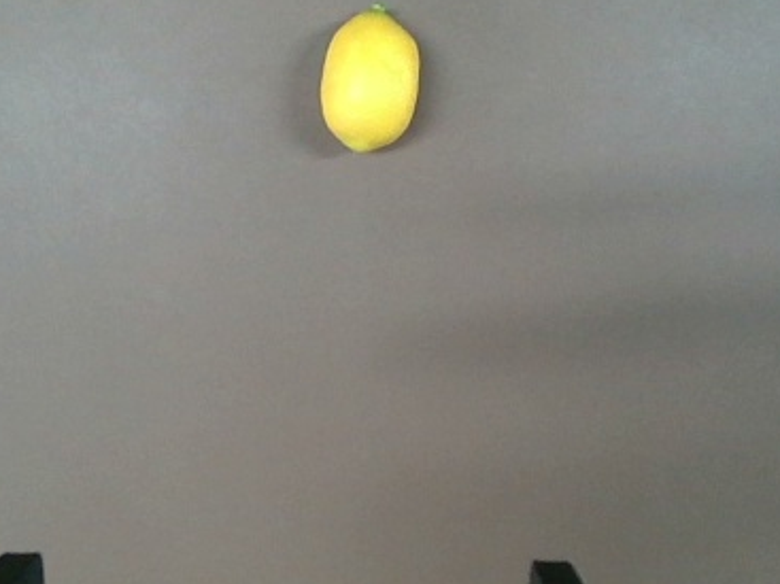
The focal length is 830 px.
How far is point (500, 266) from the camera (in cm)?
58.0
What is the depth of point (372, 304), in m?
0.582
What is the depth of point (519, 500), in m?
0.608
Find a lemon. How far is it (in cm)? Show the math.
Position in the image: (368, 88)
Edge pixels: (369, 9), (369, 149)
Size in the image = 149 - 9 = 140 px
Real size ≈ 8.8 cm
Depth = focal length · real size / size in the image = 830 · 8.8 / 140 = 52.2 cm
